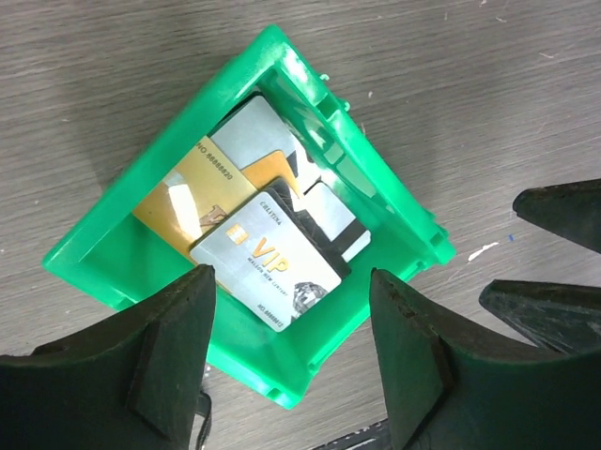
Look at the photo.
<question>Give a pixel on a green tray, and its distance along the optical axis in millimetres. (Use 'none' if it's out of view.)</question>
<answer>(111, 251), 166 millimetres</answer>
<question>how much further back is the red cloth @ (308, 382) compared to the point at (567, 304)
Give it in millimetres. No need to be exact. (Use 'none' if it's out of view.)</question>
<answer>none</answer>
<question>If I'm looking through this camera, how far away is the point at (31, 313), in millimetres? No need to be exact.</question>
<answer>Roughly 228 millimetres.</answer>
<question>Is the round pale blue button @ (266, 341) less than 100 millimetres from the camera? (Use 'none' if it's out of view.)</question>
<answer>none</answer>
